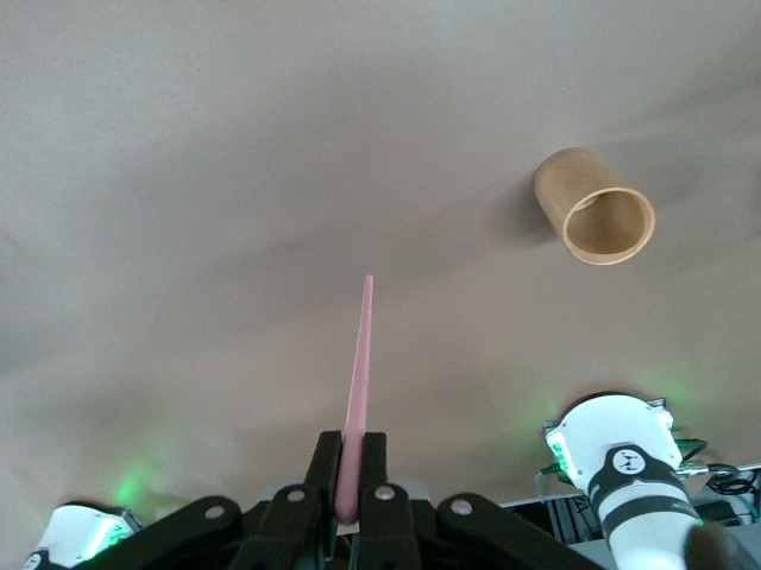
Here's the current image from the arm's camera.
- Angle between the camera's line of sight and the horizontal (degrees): 58
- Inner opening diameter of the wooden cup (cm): 7.4
